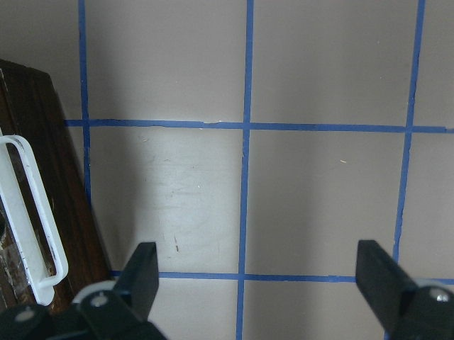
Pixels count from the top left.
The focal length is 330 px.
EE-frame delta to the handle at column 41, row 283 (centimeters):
left 21.0 / down 11.3 / forward 15.3
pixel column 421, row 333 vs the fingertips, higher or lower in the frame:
lower
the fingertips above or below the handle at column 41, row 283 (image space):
above
